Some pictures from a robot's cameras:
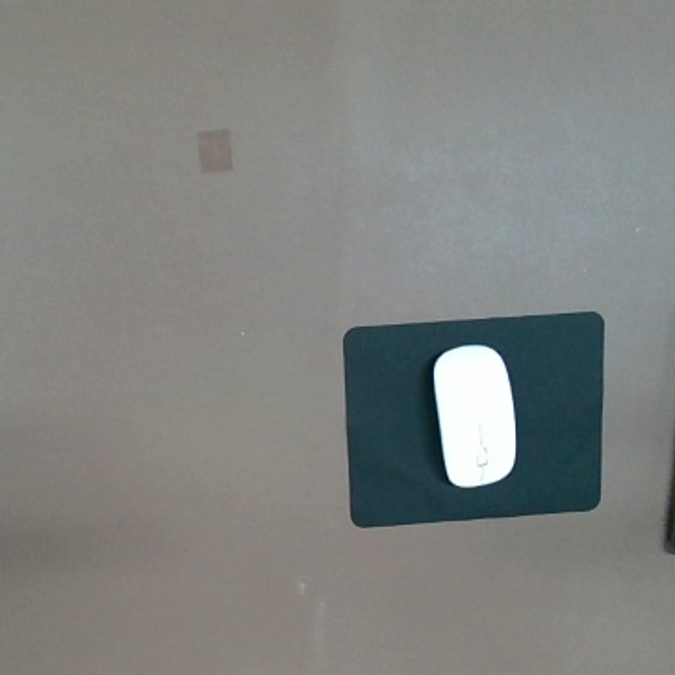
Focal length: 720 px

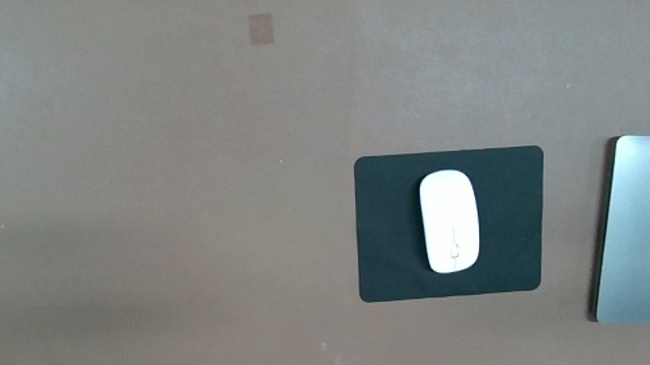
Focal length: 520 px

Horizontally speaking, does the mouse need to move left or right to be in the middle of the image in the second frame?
left
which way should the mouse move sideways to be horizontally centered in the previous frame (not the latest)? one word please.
left
